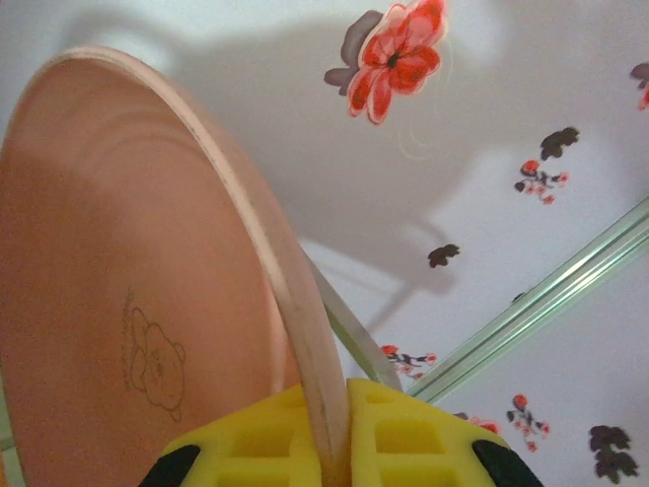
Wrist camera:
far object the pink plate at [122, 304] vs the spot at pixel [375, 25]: the spot at pixel [375, 25]
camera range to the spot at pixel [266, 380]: 120 mm
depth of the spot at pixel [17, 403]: 172 mm
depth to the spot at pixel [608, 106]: 398 mm
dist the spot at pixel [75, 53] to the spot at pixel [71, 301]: 114 mm
